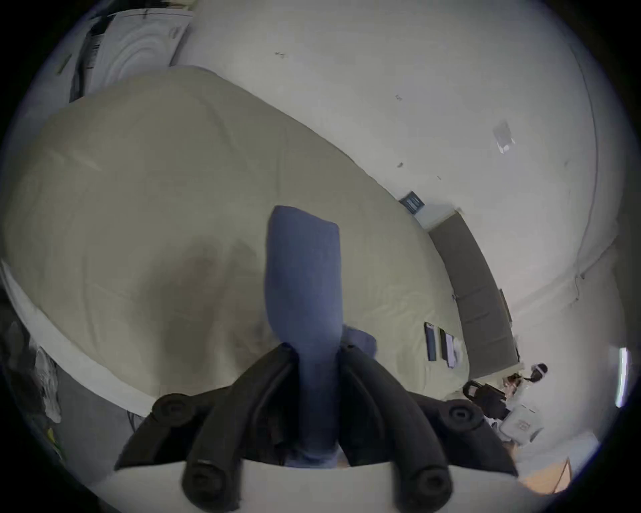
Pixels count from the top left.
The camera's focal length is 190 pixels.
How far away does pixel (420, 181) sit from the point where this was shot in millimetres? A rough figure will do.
1121 mm
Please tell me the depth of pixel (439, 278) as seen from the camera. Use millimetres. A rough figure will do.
929 mm
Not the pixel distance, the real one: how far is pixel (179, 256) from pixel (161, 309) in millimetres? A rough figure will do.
83 mm
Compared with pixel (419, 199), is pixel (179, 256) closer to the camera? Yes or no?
Yes
